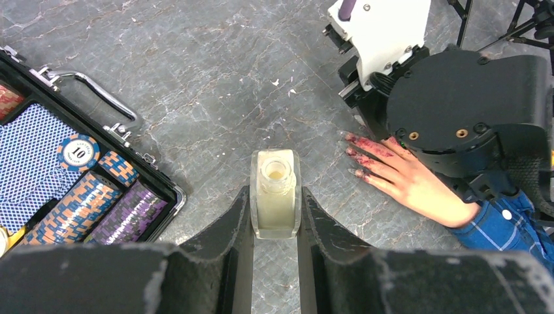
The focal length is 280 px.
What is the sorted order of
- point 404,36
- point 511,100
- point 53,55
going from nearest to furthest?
point 511,100, point 404,36, point 53,55

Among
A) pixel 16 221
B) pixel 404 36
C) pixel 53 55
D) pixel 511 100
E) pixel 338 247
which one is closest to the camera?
pixel 338 247

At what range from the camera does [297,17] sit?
1.314 ft

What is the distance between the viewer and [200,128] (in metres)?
0.35

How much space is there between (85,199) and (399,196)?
350 millimetres

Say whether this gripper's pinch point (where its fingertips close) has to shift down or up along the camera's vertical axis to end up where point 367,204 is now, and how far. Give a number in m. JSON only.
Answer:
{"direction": "down", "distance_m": 0.043}

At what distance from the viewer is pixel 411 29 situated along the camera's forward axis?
203 millimetres

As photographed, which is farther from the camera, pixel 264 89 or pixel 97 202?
pixel 264 89

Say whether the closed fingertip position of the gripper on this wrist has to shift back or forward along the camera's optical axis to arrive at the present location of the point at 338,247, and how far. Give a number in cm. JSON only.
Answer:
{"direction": "back", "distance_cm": 7.5}

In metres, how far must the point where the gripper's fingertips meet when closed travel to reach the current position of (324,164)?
0.23

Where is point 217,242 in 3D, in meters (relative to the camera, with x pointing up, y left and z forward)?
(-0.024, 0.018, 0.079)

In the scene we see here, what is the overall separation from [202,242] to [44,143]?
31.4 centimetres

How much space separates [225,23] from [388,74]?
24.5cm

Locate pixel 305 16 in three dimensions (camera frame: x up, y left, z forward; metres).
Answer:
(0.203, -0.034, 0.403)

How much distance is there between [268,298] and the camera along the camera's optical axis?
0.33 m

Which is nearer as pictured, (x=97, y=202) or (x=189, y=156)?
(x=97, y=202)

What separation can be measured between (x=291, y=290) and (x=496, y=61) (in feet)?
1.00

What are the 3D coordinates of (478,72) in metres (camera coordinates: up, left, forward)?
(0.041, -0.095, 0.135)

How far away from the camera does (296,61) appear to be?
0.39 m

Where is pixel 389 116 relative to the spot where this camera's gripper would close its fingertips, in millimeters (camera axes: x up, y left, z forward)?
(42, -64, 13)

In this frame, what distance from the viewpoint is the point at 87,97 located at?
0.33 meters

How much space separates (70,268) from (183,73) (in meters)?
0.36

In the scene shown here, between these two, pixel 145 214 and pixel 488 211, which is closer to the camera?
pixel 145 214

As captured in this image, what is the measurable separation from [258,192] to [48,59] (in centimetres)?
36.6

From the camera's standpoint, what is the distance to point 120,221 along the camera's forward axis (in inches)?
10.81

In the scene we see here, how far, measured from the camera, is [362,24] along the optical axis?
0.18m

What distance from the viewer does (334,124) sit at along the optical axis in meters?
0.38
